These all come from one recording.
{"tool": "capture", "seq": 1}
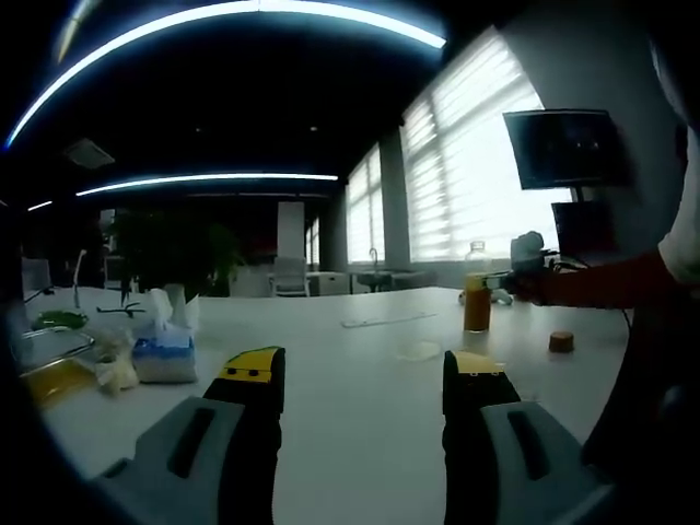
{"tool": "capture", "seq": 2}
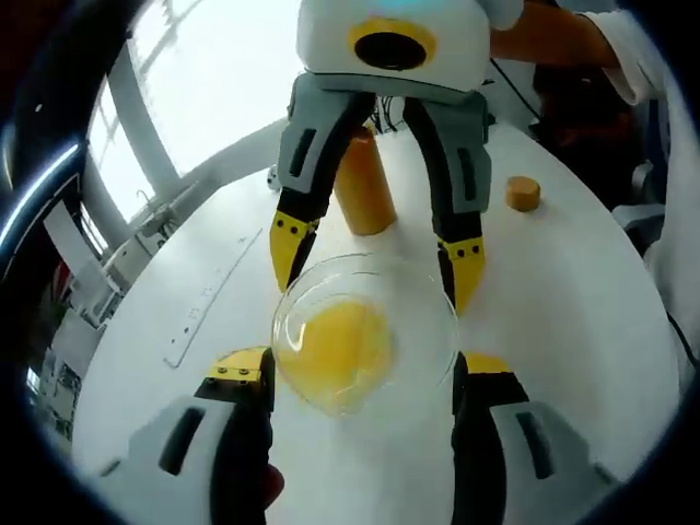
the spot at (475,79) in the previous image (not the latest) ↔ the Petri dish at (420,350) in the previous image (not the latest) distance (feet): 7
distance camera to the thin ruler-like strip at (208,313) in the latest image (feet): 1
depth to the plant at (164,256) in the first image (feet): 1
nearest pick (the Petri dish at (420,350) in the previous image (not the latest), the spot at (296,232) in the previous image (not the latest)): Petri dish at (420,350) in the previous image (not the latest)
